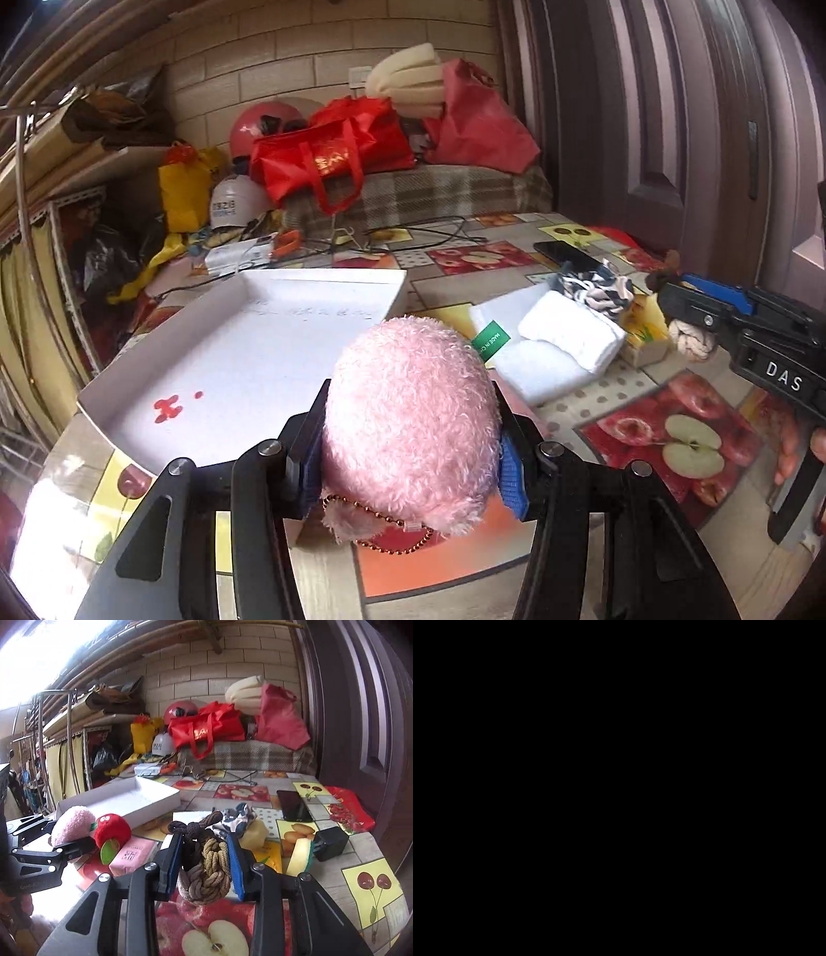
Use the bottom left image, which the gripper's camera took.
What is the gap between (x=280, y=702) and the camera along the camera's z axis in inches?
24.33

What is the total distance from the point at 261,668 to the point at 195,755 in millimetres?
825

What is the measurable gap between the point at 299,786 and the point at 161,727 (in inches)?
37.86

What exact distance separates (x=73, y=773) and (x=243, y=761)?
3.444ft

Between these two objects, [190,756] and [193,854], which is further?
[190,756]

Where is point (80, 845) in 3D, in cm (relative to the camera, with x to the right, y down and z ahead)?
(-12.8, 5.2, 12.2)

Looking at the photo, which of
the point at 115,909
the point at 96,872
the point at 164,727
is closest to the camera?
the point at 115,909

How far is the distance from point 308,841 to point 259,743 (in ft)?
2.080

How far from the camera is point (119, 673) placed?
1.052 metres

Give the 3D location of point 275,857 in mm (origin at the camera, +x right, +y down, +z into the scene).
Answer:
(96, 84, 187)

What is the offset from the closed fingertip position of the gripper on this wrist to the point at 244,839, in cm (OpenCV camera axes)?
(5.1, 2.1, 6.9)

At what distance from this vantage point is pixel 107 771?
3.672ft

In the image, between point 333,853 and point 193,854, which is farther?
point 333,853

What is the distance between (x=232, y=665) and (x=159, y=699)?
62.9cm

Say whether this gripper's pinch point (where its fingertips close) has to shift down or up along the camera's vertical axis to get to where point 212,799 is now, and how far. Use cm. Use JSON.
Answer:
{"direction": "up", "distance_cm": 2.7}

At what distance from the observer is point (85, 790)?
996mm

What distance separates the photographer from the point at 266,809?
14.60 inches

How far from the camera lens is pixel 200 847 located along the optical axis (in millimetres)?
112

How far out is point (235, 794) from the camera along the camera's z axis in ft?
1.502

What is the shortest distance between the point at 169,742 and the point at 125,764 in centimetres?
37.3

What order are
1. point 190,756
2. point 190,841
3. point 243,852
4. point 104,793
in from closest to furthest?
point 243,852 → point 190,841 → point 104,793 → point 190,756

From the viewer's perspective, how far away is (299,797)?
1.305ft

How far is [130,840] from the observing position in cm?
22.8

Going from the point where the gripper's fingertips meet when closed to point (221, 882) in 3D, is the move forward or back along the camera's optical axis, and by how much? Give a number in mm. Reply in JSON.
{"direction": "back", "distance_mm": 35}

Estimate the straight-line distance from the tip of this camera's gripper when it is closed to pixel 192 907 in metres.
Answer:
0.098

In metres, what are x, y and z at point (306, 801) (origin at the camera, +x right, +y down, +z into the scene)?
(0.292, 0.016, 0.392)

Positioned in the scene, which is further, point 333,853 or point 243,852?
point 333,853
